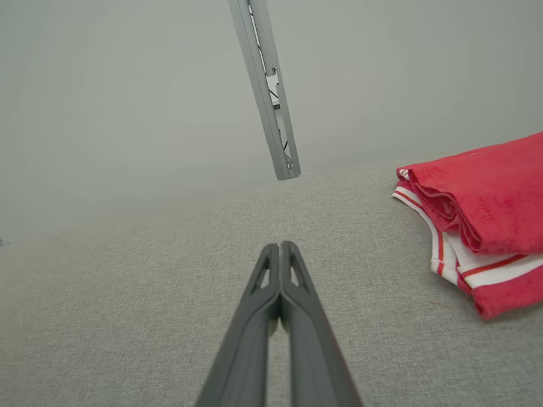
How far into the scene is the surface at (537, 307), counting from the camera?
Close to 17.1 centimeters.
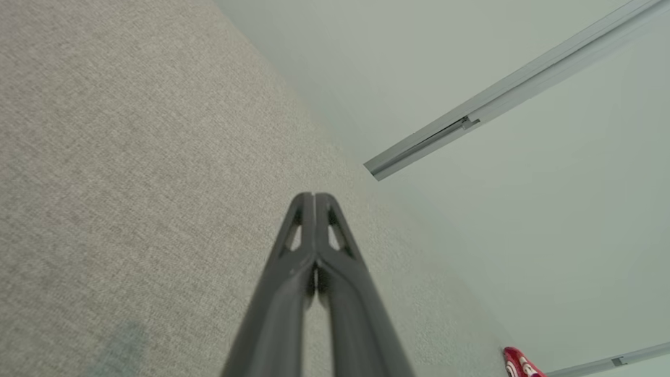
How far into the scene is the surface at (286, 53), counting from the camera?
Close to 65.2 centimeters.
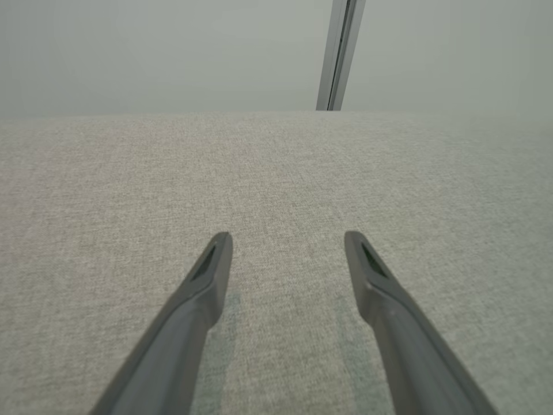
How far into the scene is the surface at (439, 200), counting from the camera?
Close to 19.0 centimeters.
